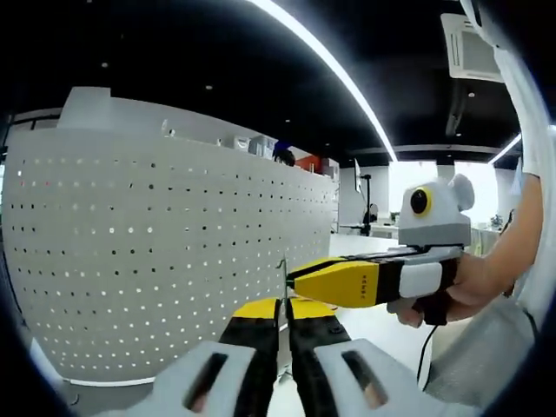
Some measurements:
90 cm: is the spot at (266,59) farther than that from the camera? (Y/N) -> Y.
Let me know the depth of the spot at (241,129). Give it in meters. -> 3.154 m.
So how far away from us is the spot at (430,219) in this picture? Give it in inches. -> 4.8 in.
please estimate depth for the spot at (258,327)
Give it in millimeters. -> 71 mm.
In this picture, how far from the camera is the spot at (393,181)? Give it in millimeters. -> 4769 mm.
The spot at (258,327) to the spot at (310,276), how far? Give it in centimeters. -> 4.4 cm.
